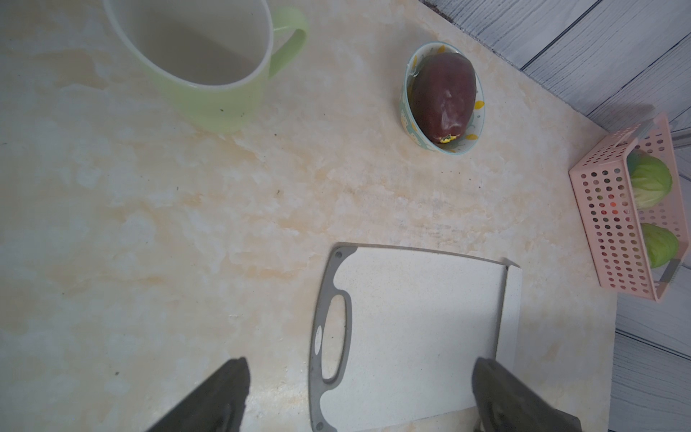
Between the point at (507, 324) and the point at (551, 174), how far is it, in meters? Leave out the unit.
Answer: 0.275
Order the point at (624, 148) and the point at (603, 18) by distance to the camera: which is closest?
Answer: point at (603, 18)
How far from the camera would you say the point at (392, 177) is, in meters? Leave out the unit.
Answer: 0.309
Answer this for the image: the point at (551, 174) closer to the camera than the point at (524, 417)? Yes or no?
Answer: no
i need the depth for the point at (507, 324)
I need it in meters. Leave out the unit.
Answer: 0.398
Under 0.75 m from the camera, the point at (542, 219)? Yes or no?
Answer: yes
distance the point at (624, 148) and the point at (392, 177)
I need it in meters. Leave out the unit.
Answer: 0.460
